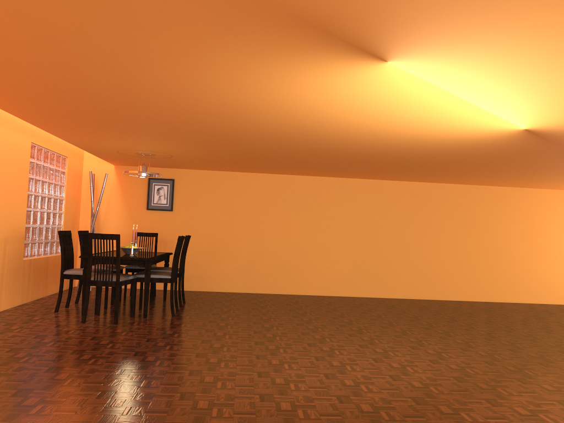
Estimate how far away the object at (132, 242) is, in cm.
498.7
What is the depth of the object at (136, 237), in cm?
552.1
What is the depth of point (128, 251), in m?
5.201
